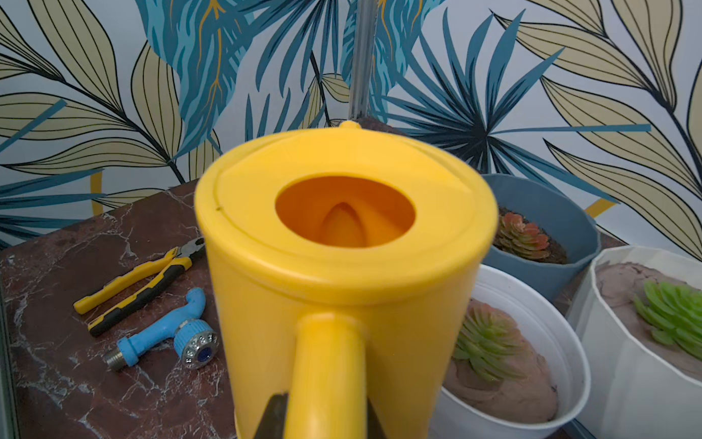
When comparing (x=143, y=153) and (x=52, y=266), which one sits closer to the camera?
(x=52, y=266)

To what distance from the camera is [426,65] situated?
2.282 ft

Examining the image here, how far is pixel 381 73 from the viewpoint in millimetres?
779

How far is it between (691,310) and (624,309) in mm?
38

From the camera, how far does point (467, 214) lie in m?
0.098

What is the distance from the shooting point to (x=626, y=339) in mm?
259

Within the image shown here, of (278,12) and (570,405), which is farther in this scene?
(278,12)

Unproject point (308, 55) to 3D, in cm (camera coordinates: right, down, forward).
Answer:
(-9.1, -31.4, 69.4)

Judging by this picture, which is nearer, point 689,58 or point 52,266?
point 52,266

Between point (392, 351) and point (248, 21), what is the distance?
0.625m

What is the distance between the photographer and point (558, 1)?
51.8 cm

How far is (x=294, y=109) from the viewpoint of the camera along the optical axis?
731mm

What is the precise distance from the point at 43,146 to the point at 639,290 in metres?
0.711

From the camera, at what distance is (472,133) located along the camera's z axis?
679mm

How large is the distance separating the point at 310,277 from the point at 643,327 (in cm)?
33.3

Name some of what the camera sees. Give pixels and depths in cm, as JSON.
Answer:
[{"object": "yellow watering can", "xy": [343, 260], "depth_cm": 7.9}, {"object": "blue hose nozzle", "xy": [153, 339], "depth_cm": 32.9}]

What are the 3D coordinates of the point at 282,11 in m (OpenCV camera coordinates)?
(-0.128, -0.351, 0.608)

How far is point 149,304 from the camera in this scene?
0.377 metres
